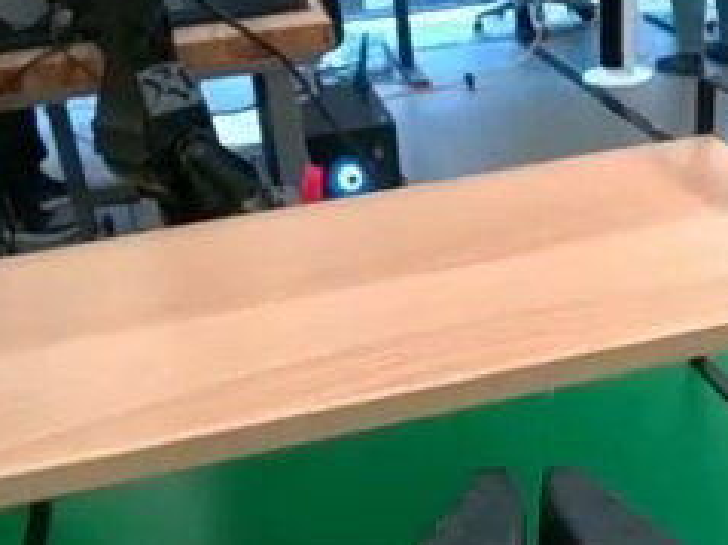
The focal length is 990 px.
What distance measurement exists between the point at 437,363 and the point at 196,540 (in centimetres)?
21.4

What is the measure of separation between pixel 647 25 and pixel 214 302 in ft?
12.302

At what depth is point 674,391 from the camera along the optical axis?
56.6cm

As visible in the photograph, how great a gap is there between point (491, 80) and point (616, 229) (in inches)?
136.26

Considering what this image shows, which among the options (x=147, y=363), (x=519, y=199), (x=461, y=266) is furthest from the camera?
(x=519, y=199)

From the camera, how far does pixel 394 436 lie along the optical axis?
22.26 inches

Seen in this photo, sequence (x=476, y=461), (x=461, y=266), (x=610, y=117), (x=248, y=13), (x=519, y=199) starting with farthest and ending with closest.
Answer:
1. (x=610, y=117)
2. (x=248, y=13)
3. (x=476, y=461)
4. (x=519, y=199)
5. (x=461, y=266)

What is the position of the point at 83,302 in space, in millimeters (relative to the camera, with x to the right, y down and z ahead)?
(-120, 14, 434)

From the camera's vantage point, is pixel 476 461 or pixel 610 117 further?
pixel 610 117

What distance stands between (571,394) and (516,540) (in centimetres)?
51.3

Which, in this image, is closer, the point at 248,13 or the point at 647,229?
the point at 647,229

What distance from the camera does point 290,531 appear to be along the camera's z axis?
0.500 meters

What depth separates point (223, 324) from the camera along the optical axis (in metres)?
0.400

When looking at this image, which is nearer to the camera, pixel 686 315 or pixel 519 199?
pixel 686 315

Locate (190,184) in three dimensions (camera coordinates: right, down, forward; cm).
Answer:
(-12.0, -6.1, 70.8)

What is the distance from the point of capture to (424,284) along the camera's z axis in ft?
1.341

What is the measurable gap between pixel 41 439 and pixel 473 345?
0.510ft

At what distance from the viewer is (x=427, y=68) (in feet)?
12.643

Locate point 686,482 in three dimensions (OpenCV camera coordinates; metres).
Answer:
(0.168, 0.109, 0.491)

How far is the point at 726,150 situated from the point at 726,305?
16.6cm

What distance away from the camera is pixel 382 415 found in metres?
0.340

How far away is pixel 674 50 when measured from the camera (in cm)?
368.8

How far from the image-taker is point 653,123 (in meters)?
3.218
